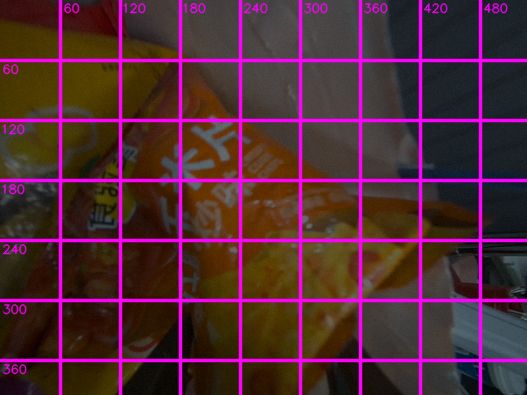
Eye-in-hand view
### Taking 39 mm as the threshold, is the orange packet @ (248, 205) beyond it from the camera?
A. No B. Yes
B

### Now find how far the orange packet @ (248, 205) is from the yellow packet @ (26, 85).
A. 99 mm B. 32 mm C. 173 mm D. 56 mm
A

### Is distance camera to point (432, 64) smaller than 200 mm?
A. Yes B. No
B

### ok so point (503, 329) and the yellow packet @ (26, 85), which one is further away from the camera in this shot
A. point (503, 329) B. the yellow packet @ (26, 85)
A

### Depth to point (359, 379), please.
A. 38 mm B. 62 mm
B

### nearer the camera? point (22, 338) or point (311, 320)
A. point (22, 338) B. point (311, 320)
B

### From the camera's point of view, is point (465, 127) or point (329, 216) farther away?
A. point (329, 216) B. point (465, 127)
B

